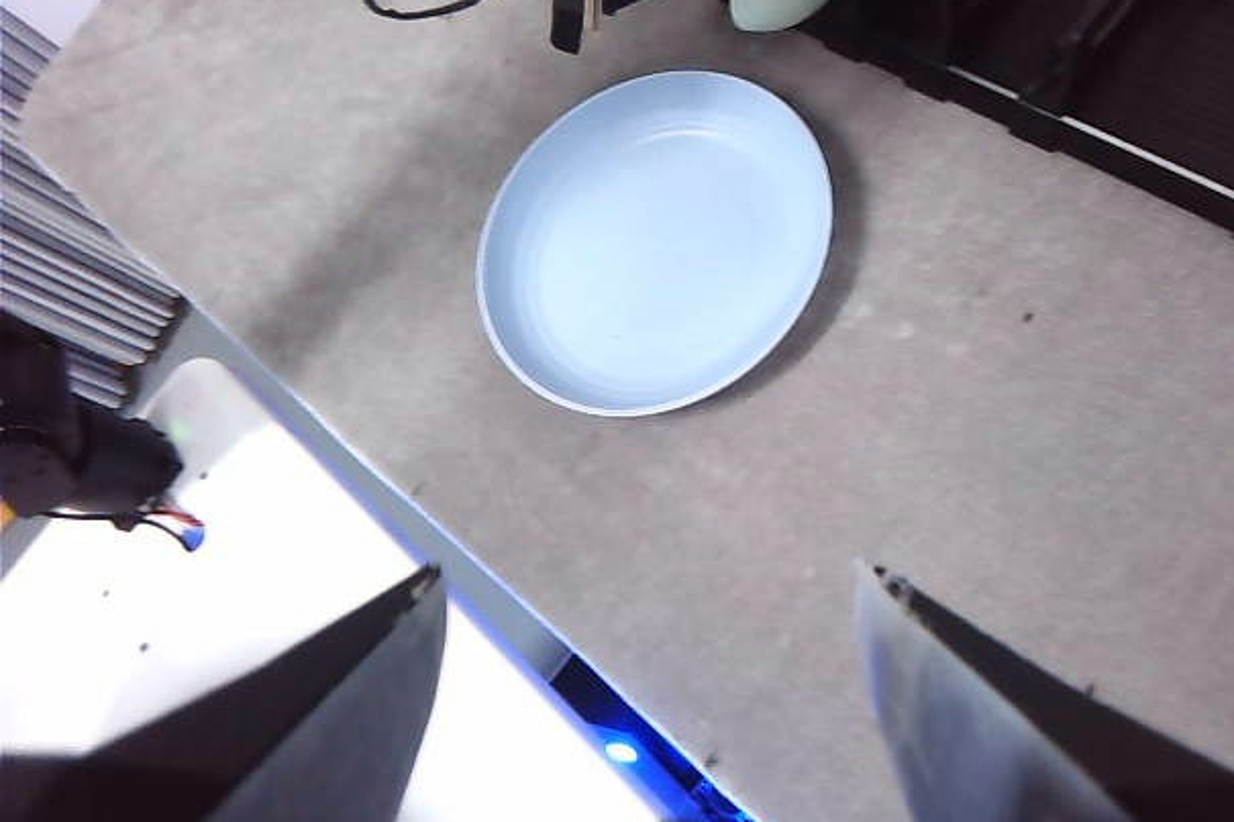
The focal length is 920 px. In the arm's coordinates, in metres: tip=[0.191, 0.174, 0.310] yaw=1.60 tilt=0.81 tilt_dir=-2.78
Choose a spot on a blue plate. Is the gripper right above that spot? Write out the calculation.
Blue plate: pixel (659, 239)
Going straight down, the gripper lands at: (882, 718)
Gap right in the image ≈ -0.101 m
Gap up in the image ≈ 0.251 m
Image right, in the arm's axes = (cos(yaw), sin(yaw)) = (cos(1.60), sin(1.60)) = (-0.029, 1.000)
Image up, in the arm's axes = (-sin(yaw), cos(yaw)) = (-1.000, -0.029)
Move = gap right × image right + gap up × image up = -0.101 × (-0.029, 1.000) + 0.251 × (-1.000, -0.029) = (-0.248, -0.108) m
Target = tip + move = (0.191, 0.174) + (-0.248, -0.108) = (-0.057, 0.066) m
Distance to move = √((-0.248)² + (-0.108)²) = 0.270 m
Lined up (within 0.02 m)? 0.270 ≥ 0.02, so no
